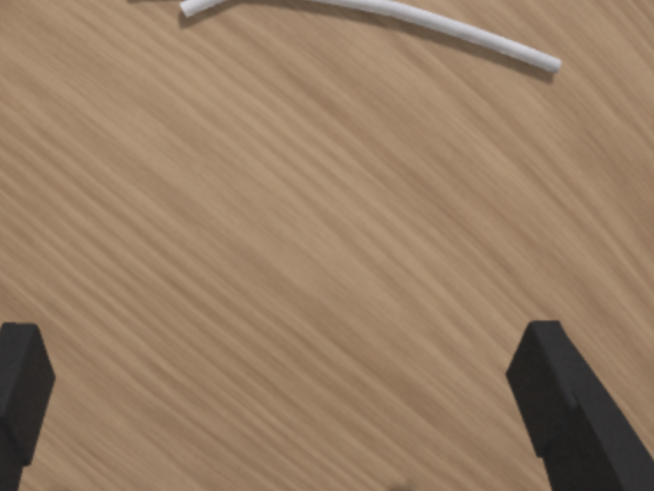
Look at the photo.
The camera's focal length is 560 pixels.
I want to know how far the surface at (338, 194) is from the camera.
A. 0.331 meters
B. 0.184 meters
B.
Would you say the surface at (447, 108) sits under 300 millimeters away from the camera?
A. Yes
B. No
A.
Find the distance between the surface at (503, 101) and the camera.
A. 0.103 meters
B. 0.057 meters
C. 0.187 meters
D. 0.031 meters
C.
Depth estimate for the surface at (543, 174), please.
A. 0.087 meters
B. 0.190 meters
B.
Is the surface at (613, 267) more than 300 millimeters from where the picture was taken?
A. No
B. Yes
A.
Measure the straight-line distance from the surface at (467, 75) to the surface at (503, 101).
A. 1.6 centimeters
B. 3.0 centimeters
A.
